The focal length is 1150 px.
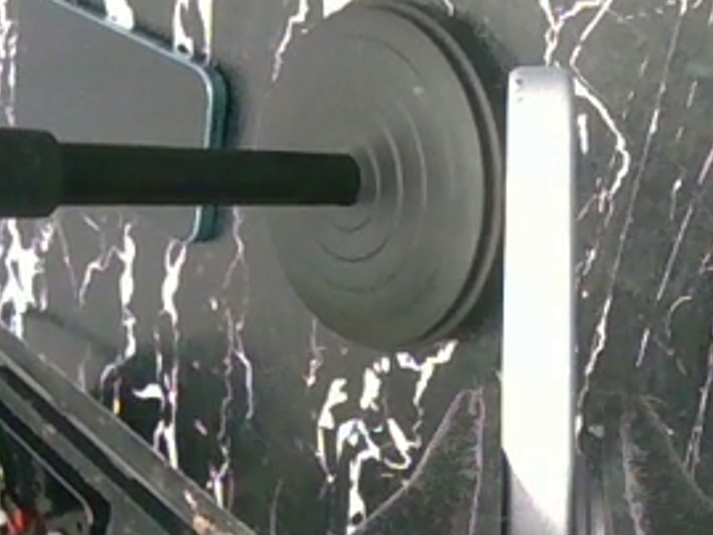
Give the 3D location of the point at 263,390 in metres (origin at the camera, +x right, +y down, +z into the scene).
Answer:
(-0.033, 0.047, 0.451)

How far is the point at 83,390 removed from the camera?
1.839 ft

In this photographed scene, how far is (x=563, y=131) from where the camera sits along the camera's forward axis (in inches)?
4.95

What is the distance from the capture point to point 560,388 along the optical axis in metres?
0.116

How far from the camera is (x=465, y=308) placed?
35.3cm

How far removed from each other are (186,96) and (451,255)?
0.494 feet

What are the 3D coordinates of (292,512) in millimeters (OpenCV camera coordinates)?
(-22, 93, 446)

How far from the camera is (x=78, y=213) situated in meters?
0.544

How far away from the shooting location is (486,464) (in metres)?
0.114

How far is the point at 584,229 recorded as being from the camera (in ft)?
1.056

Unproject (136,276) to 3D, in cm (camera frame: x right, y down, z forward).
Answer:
(-8.9, 0.4, 51.1)

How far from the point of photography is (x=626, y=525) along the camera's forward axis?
0.315ft

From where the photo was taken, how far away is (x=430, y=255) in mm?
358
